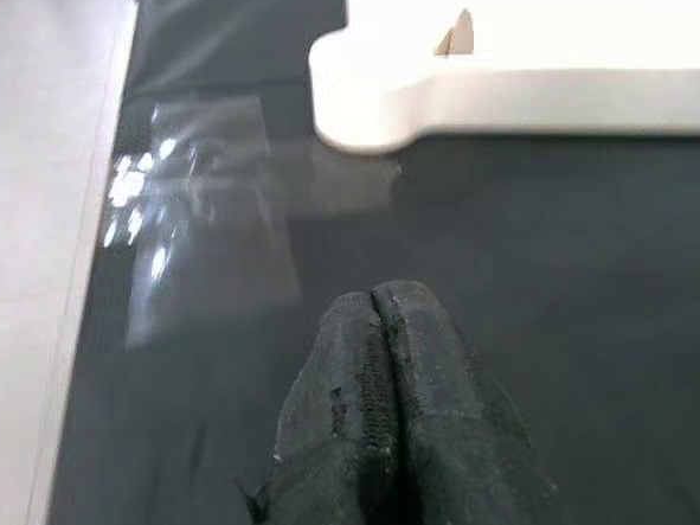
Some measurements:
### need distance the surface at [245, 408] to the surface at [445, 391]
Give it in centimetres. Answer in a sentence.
As the crow flies, the surface at [245, 408] to the surface at [445, 391] is 6.4 centimetres.

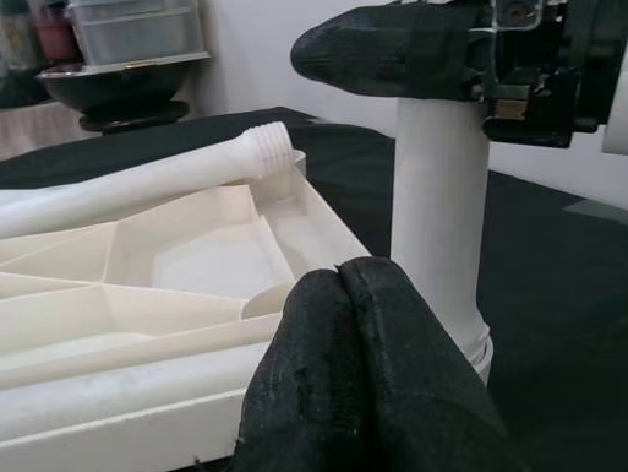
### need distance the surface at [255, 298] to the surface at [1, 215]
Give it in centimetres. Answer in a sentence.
As the crow flies, the surface at [255, 298] to the surface at [1, 215] is 24.6 centimetres.

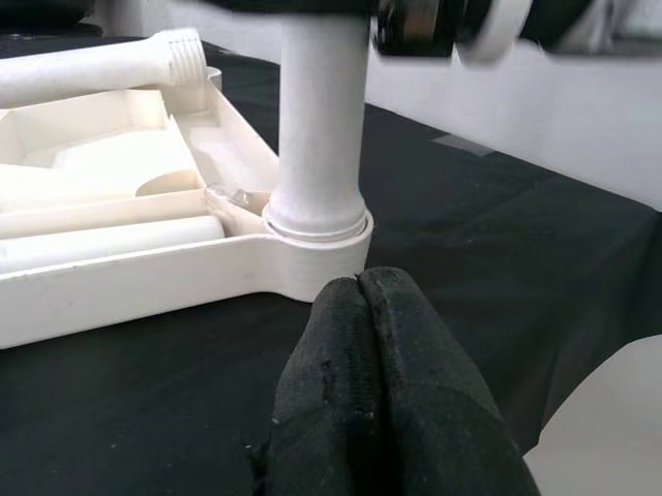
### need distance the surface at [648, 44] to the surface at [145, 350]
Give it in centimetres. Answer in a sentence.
As the crow flies, the surface at [648, 44] to the surface at [145, 350] is 24.3 centimetres.

